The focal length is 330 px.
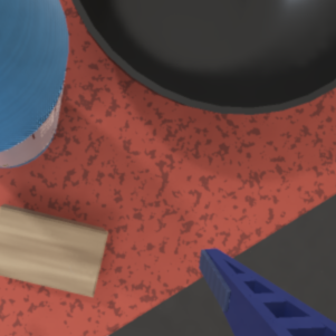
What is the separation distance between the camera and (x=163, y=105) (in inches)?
7.35

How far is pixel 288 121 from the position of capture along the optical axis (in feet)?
0.69

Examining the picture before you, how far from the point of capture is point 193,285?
3.816 ft

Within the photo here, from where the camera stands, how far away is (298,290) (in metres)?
1.29

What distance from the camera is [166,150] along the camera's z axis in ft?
0.61
